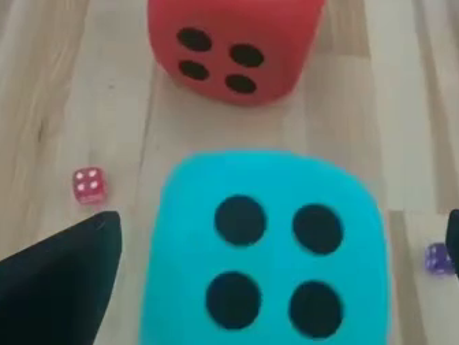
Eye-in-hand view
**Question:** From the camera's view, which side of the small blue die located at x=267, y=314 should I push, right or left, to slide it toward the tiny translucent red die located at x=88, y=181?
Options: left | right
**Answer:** right

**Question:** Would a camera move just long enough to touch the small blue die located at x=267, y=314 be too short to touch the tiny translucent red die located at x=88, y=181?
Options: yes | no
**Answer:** yes

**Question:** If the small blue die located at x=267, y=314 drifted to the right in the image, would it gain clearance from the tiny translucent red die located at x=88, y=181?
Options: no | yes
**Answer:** yes

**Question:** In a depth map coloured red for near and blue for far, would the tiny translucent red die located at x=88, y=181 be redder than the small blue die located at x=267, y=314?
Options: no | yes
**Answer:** no

